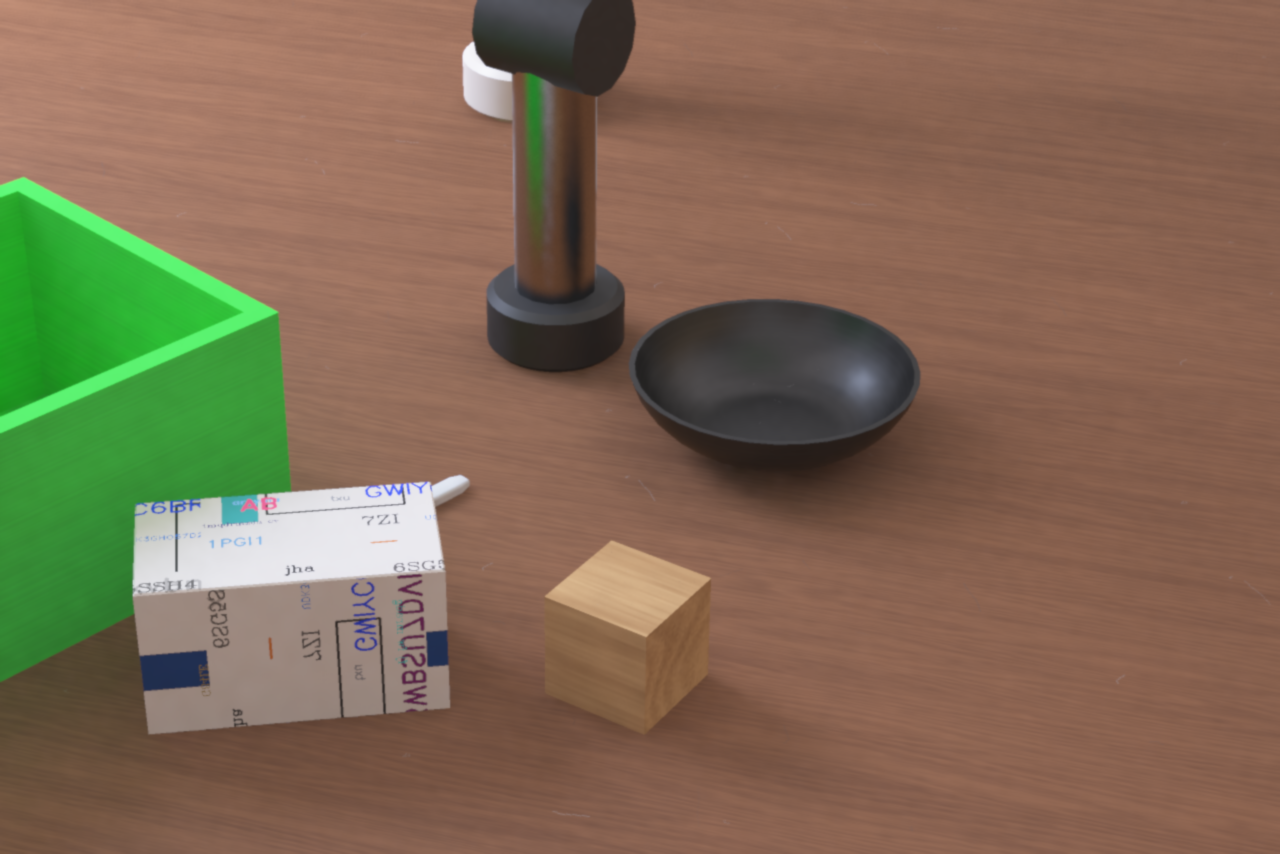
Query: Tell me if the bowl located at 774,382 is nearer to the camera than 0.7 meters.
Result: No.
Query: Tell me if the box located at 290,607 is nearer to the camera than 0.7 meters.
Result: No.
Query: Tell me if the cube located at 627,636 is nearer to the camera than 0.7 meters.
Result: No.
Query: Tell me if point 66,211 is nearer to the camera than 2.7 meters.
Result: Yes.
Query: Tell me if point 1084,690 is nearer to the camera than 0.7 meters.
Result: No.
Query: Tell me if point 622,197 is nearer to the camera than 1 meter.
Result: No.
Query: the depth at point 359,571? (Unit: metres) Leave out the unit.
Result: 1.01
